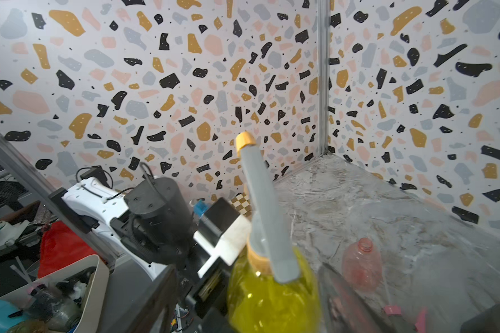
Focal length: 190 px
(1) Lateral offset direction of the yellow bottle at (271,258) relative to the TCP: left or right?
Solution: Looks like right.
